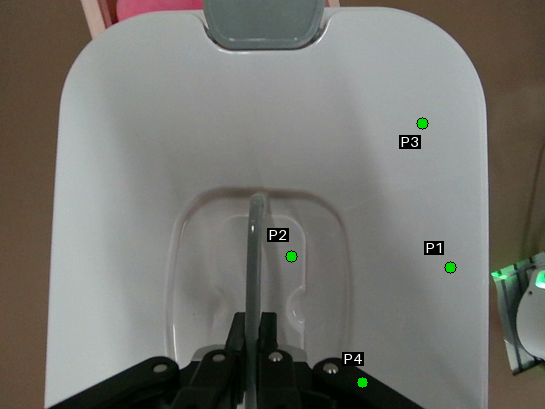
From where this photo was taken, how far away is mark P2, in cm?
19
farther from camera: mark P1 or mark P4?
mark P1
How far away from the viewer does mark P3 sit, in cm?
17
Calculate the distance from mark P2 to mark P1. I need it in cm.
8
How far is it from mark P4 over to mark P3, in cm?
13
